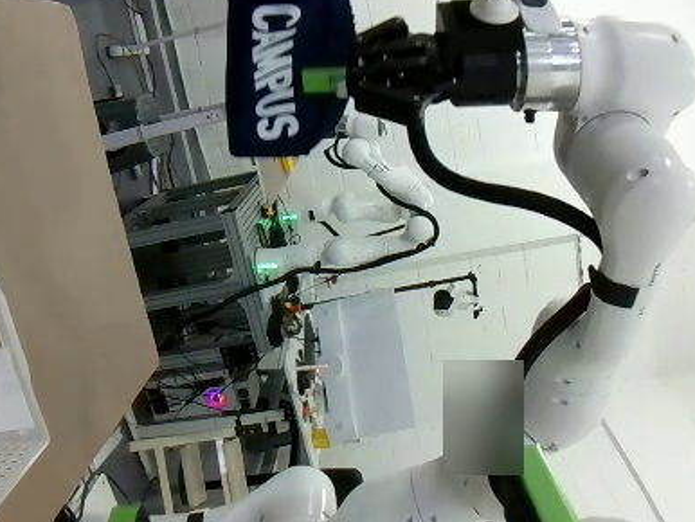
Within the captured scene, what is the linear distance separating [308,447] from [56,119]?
1564mm

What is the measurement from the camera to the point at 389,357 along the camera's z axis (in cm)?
210.9

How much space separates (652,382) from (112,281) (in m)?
3.55

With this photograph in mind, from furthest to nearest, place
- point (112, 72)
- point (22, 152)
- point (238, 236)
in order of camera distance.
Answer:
point (112, 72), point (238, 236), point (22, 152)

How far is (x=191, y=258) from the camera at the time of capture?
2.33 m

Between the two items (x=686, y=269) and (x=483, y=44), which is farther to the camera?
(x=686, y=269)

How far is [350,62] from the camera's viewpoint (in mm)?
556

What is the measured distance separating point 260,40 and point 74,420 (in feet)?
1.59

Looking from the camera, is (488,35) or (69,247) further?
(69,247)

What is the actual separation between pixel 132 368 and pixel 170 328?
4.845 ft

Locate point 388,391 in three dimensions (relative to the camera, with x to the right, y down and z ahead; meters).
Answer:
(0.136, 0.426, 2.109)

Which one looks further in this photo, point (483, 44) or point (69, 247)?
point (69, 247)

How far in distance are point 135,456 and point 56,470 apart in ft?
5.16

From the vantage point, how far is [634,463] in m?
2.94

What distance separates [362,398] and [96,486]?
1283 mm

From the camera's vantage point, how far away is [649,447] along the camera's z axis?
119.32 inches

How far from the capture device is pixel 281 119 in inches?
23.06

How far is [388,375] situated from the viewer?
210.9 cm

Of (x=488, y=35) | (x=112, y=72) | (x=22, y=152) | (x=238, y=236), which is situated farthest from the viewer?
(x=112, y=72)

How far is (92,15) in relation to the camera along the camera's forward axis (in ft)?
9.72

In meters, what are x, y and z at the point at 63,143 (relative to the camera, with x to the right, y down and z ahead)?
(-0.374, -0.162, 0.805)

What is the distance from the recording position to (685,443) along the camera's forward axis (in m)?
2.98

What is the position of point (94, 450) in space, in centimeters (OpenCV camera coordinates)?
(-31.0, 23.3, 73.9)
